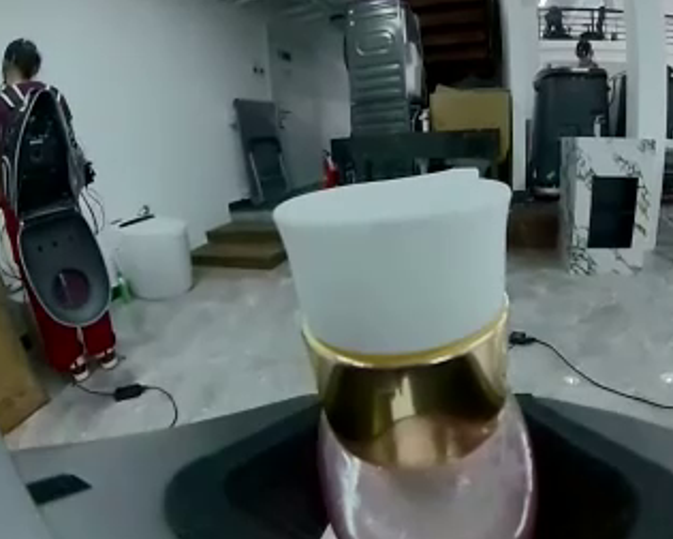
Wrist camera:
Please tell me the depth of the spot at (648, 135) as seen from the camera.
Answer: about 130.0 centimeters
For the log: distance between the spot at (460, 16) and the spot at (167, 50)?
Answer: about 278.0 centimeters
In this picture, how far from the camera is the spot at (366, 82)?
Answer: about 227.9 centimeters
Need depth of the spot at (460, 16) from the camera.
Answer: about 252.5 centimeters
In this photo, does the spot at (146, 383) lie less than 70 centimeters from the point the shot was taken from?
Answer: no
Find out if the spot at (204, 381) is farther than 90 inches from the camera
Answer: no
